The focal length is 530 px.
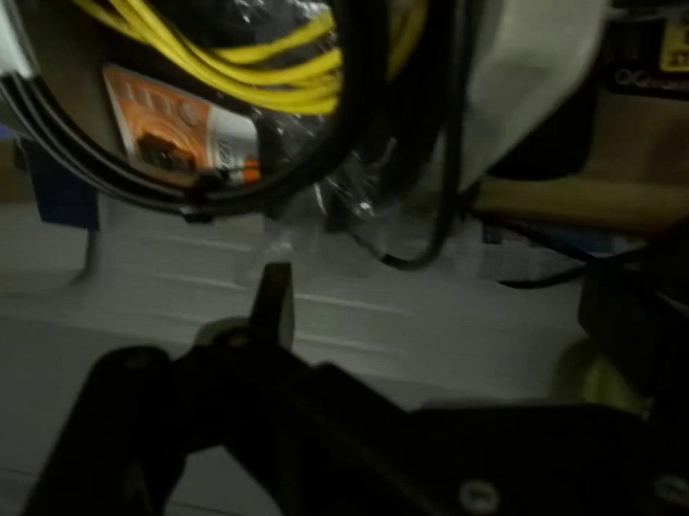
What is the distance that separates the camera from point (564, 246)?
0.347m

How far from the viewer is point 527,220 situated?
1.160 feet

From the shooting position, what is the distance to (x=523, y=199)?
342mm

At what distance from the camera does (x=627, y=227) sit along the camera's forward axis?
0.340 meters

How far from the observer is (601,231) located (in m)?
0.347
